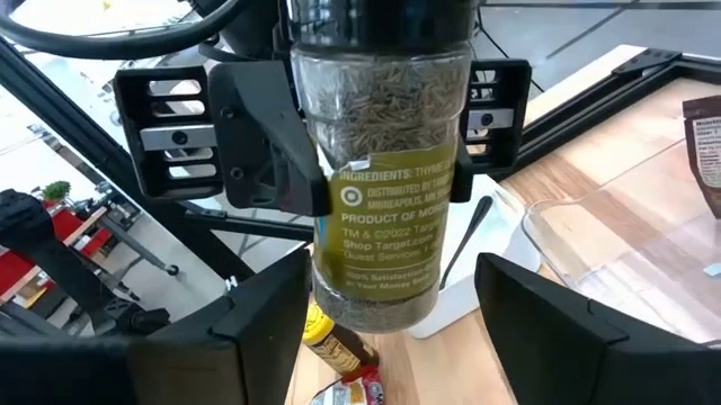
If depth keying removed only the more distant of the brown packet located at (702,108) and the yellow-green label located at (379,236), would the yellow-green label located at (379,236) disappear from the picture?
no
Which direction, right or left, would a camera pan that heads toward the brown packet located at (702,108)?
right
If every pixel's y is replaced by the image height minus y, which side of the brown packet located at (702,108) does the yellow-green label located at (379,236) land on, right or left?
left
